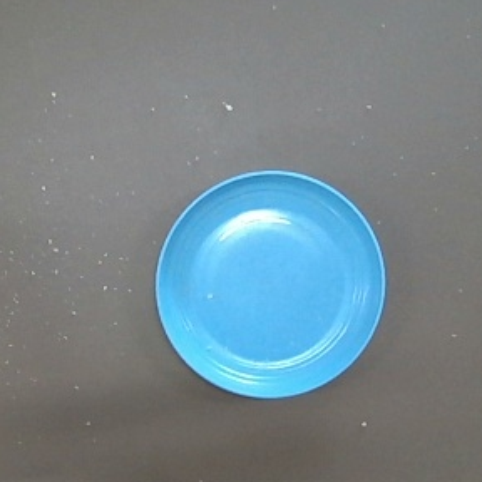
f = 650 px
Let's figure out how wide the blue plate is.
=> ~196 mm
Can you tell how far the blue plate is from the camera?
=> ~576 mm
